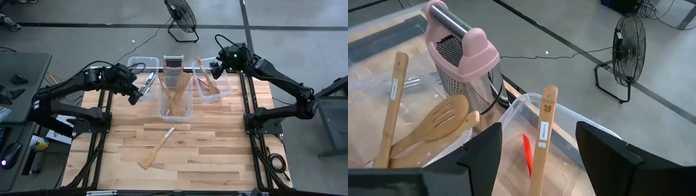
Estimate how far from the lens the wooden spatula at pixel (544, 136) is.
~27.2 centimeters
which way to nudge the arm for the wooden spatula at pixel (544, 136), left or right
right
